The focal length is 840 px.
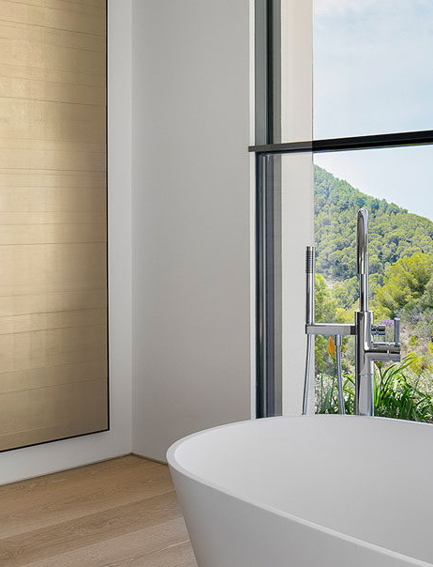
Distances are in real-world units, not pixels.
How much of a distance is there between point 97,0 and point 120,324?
58.9 inches

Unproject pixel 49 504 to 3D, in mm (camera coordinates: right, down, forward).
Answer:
(-650, 857, 3410)

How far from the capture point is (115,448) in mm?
4050

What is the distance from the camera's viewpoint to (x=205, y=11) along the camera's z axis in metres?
3.58

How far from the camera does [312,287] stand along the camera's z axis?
2743 millimetres

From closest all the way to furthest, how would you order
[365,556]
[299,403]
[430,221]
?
[365,556], [430,221], [299,403]

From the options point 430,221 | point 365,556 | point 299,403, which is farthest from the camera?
point 299,403

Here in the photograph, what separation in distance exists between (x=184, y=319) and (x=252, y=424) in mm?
1297

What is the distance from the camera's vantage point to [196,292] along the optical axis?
12.1ft

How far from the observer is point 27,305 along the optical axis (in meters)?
3.68

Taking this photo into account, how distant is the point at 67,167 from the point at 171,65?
65 cm

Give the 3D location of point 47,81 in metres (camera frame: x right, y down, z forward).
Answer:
(-0.74, -0.88, 3.65)

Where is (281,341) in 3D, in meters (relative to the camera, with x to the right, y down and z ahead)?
(0.27, 0.23, 3.45)

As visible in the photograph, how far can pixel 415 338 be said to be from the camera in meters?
2.95

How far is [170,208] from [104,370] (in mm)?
799

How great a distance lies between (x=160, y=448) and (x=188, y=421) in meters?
0.24

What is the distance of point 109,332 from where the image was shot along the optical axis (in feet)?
13.0

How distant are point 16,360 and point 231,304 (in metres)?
0.95

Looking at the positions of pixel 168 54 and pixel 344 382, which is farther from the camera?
pixel 168 54

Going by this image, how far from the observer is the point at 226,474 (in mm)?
2401

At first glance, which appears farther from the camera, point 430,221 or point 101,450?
point 101,450

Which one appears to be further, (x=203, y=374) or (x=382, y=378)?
(x=203, y=374)

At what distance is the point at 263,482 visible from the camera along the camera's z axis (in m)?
2.49
